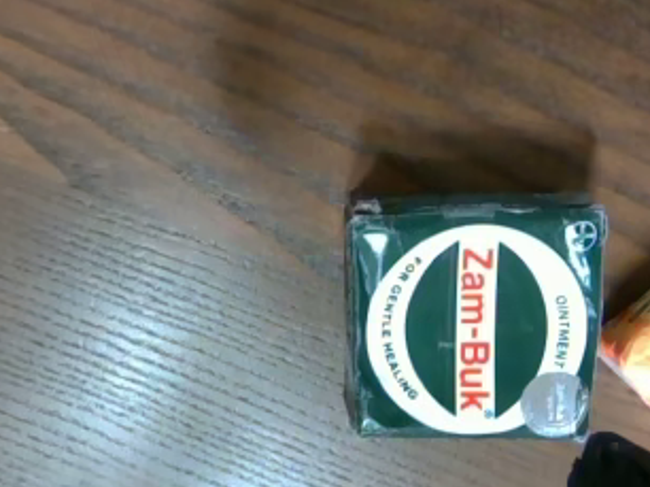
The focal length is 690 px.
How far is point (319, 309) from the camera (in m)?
0.205
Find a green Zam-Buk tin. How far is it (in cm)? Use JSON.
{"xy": [470, 269], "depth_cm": 17.2}
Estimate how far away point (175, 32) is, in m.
0.194
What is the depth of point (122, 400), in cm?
21.7
